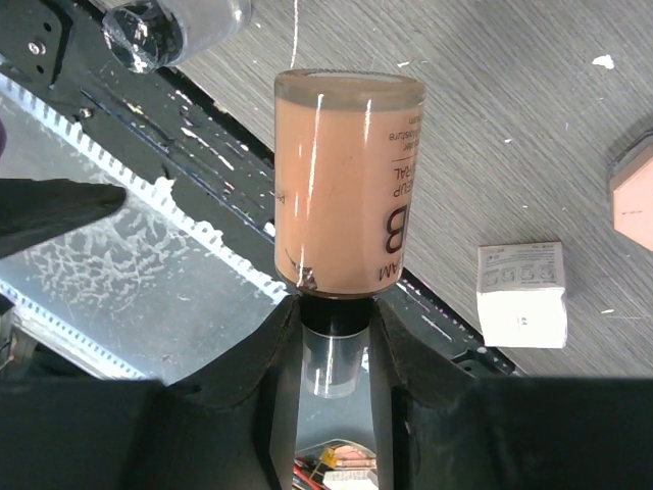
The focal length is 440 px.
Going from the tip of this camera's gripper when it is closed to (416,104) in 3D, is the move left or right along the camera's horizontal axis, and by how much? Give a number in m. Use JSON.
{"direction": "right", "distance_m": 0.018}

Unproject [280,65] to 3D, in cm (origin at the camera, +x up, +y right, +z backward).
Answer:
(11.6, -3.0, -28.8)

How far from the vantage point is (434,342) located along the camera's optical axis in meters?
0.405

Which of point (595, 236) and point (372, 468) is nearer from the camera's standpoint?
point (595, 236)

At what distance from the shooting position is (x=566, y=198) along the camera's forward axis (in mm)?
276

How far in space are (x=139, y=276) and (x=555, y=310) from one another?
0.412 metres

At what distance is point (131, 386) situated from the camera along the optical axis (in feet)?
0.116

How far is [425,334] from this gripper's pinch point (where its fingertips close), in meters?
0.275

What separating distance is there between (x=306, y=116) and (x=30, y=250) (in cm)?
56.3

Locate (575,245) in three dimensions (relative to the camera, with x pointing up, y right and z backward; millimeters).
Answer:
(0, 171, -294)

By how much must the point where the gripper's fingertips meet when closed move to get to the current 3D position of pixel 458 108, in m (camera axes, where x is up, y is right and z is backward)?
(0.103, 0.077, -0.116)

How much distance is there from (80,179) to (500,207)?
0.373 meters

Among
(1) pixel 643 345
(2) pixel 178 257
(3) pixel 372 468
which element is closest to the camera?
(1) pixel 643 345

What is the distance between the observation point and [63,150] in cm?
40.6

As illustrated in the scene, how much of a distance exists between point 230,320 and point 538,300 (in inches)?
12.72

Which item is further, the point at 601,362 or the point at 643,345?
the point at 601,362

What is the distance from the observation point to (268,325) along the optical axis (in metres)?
0.113

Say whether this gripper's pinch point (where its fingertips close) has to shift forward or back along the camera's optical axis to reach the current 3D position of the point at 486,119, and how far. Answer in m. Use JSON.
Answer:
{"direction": "forward", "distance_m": 0.115}

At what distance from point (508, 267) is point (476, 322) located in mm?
93

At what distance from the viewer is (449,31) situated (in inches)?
9.49

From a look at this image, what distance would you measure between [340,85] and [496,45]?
185mm

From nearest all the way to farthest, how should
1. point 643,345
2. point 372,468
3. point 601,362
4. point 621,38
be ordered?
point 621,38 < point 643,345 < point 601,362 < point 372,468

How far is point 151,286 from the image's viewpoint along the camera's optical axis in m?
0.495

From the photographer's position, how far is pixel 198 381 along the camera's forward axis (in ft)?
0.249

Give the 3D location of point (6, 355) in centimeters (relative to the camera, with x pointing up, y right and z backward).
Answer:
(-18.4, -53.1, -74.6)

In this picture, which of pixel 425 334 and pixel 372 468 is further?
pixel 372 468

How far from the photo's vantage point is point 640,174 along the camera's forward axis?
225 millimetres
